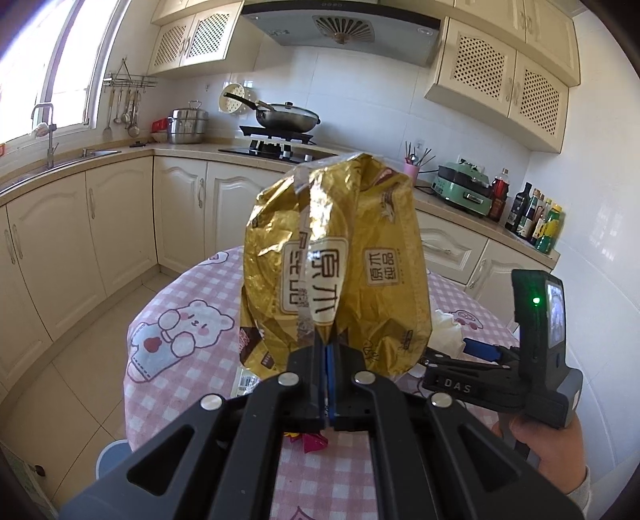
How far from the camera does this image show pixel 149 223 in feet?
3.692

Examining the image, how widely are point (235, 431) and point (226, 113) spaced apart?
178.7 cm

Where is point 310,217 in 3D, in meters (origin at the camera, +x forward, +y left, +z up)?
(0.123, 0.006, 0.025)

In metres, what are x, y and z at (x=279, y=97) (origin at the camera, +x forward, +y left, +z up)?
(1.239, 0.261, 1.042)

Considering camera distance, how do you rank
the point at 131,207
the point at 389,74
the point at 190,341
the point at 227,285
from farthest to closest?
the point at 389,74 → the point at 131,207 → the point at 227,285 → the point at 190,341

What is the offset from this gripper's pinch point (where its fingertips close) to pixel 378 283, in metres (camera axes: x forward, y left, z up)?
(0.004, -0.031, 0.026)

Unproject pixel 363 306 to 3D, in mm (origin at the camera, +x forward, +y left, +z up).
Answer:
(132, -22, -21)

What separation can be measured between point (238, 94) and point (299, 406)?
5.664ft

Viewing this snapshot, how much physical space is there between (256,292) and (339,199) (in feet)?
0.227

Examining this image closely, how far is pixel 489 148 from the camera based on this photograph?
1.070 meters

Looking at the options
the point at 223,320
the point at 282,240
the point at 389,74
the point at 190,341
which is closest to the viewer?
the point at 282,240

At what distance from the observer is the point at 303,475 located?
13.6 cm

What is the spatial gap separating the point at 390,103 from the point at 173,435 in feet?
4.955

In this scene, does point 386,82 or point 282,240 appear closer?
point 282,240

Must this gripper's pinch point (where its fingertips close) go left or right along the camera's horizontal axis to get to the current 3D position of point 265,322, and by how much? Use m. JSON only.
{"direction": "left", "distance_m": 0.032}

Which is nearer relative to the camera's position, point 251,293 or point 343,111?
point 251,293

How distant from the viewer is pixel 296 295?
0.127m

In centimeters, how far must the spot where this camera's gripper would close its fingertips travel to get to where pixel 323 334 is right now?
2.3

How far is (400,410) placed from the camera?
62 mm

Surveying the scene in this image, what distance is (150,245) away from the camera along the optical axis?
1188 mm

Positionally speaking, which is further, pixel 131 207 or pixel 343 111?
pixel 343 111

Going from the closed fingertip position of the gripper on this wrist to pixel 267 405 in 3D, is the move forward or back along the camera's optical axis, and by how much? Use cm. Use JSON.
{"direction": "back", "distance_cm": 6.6}

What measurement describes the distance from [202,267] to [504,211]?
1.397 m

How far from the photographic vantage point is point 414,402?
0.236 ft

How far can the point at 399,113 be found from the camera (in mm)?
1140

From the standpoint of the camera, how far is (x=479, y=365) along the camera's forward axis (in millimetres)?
154

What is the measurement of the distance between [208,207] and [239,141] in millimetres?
663
